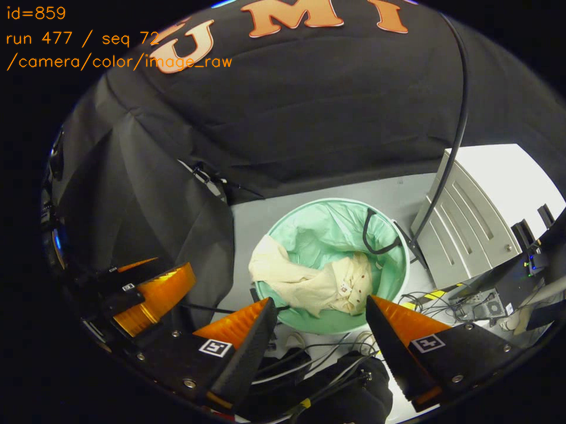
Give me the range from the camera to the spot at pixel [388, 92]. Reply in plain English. The distance from the camera to the spot at pixel [388, 92] is 25.0 in.
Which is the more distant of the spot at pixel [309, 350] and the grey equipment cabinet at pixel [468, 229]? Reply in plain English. Of the spot at pixel [309, 350] and the grey equipment cabinet at pixel [468, 229], the more distant from the viewpoint is the spot at pixel [309, 350].
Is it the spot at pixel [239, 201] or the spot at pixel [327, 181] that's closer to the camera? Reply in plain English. For the spot at pixel [239, 201] versus the spot at pixel [327, 181], closer to the camera is the spot at pixel [327, 181].
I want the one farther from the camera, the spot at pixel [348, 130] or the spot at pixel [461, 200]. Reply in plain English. Out of the spot at pixel [348, 130] and the spot at pixel [461, 200], the one further from the camera is the spot at pixel [348, 130].
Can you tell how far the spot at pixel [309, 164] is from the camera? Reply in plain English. Relative to the camera, the spot at pixel [309, 164] sits at a depth of 42.6 in.
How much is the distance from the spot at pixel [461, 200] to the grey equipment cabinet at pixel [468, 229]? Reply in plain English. Between the spot at pixel [461, 200] and the grey equipment cabinet at pixel [468, 229], the distance is 4.0 in.
